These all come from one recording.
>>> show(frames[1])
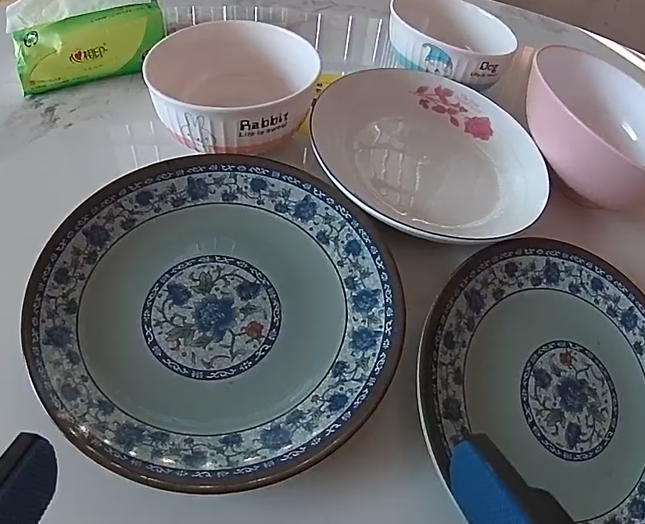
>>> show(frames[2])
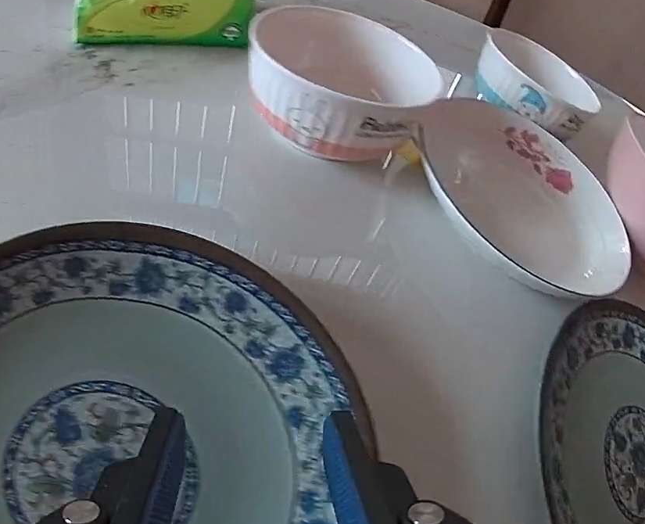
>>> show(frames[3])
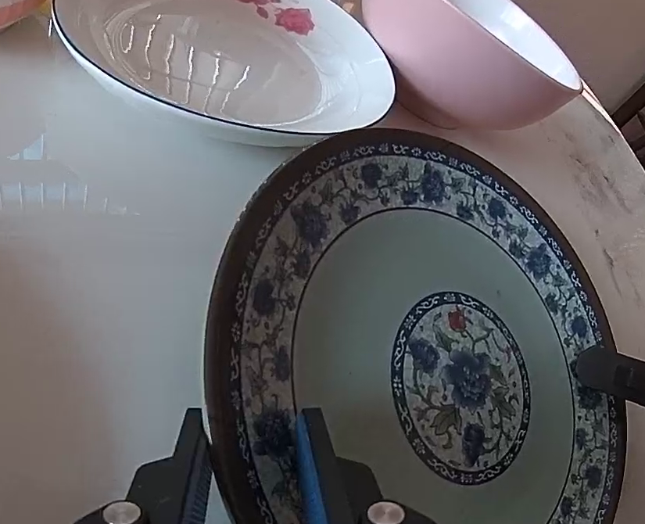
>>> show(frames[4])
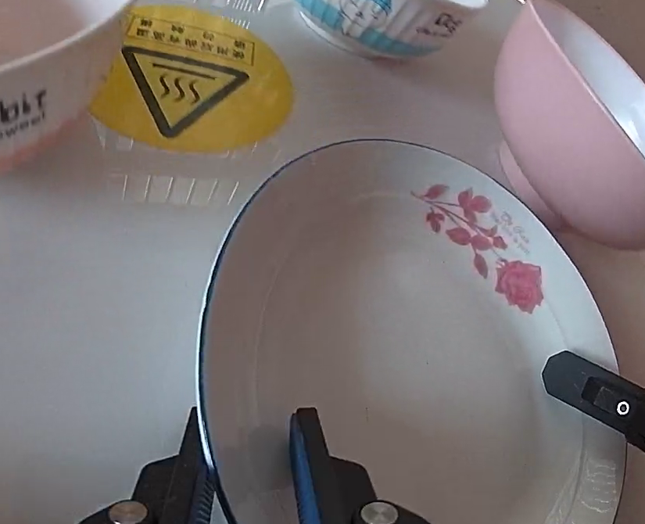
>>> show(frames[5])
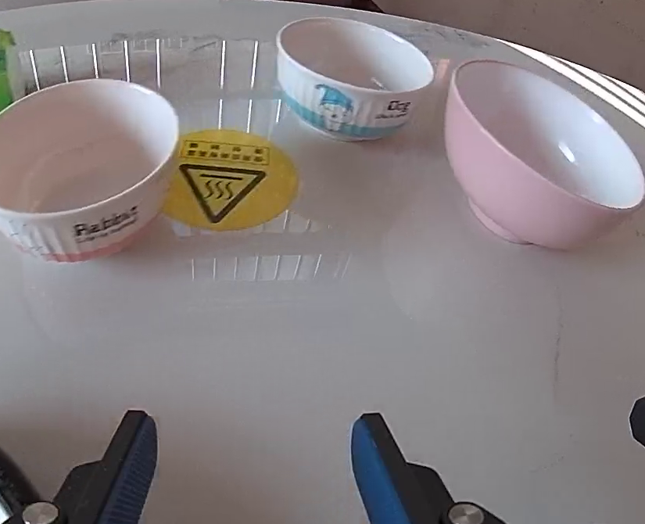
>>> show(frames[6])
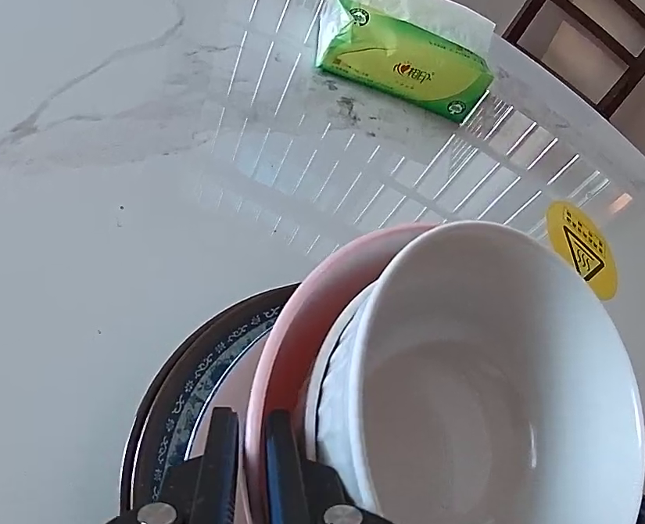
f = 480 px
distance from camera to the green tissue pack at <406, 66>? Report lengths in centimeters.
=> 34.1
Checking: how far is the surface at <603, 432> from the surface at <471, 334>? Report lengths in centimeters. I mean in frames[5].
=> 10.8
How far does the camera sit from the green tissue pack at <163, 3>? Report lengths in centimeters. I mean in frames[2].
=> 29.0
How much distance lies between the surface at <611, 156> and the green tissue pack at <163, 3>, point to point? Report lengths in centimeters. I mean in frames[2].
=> 35.0
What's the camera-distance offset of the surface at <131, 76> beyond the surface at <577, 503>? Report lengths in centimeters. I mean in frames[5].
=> 15.2
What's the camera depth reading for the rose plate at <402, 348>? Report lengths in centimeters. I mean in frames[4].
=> 16.2
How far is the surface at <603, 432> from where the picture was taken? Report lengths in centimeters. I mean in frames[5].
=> 24.2
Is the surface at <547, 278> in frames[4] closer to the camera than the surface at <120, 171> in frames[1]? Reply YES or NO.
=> YES.
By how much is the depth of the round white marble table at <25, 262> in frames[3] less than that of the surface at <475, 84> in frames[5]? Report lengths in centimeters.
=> 18.0
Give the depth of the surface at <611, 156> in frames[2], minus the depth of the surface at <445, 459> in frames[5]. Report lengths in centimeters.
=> 10.4
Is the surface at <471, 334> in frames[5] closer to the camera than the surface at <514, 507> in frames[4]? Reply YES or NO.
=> NO.
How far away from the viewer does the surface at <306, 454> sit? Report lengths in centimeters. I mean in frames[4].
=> 9.7
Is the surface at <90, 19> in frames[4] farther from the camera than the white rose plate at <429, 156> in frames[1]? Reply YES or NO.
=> NO.
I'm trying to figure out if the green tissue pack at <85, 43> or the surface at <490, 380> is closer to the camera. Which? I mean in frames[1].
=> surface at <490, 380>
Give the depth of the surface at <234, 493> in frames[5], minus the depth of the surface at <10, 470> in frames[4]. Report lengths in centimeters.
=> 9.2
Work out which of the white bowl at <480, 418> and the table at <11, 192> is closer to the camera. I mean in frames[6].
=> white bowl
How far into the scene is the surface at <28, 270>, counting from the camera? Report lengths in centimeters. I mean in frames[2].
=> 17.0
